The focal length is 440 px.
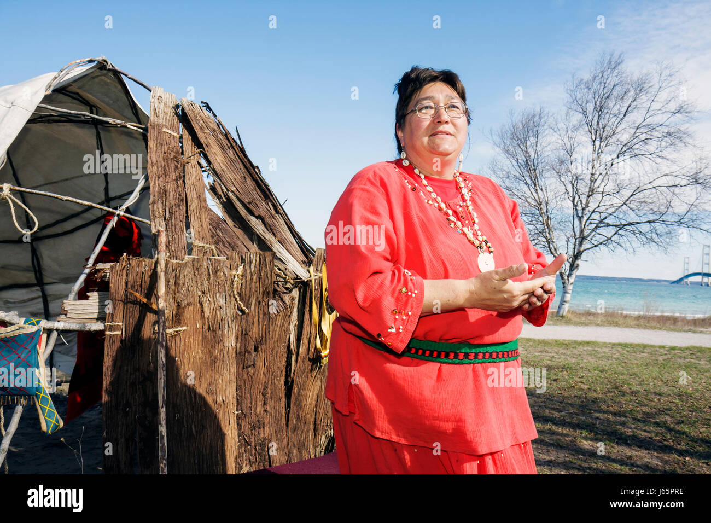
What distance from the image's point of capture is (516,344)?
1.84m

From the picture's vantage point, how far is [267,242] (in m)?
4.11

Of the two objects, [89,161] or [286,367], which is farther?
[89,161]

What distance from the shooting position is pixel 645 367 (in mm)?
9039

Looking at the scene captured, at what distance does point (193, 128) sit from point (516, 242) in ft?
10.2

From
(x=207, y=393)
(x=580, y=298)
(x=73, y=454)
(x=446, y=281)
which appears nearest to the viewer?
(x=446, y=281)

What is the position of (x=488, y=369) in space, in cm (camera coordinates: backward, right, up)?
(-166, 50, -41)

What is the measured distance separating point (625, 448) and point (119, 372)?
537 cm

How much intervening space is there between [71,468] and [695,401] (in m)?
8.49

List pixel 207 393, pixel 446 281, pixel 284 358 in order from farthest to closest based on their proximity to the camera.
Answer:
pixel 284 358 → pixel 207 393 → pixel 446 281

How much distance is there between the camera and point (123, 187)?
5.86m

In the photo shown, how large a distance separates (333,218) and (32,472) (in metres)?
4.71

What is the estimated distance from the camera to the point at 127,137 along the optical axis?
17.5 feet

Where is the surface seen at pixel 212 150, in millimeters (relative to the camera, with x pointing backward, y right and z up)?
(-4000, -1301, 1012)

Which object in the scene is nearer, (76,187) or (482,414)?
(482,414)

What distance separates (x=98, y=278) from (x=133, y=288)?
55 centimetres

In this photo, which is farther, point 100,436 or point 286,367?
point 100,436

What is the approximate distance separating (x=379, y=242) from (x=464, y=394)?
0.63 m

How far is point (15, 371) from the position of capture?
3.43m

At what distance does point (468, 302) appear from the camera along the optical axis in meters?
1.50

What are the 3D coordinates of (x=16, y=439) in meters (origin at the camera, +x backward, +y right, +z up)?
(-5.25, -4.05, -2.12)

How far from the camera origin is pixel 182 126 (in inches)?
154

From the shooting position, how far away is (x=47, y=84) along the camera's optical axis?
3.48 meters
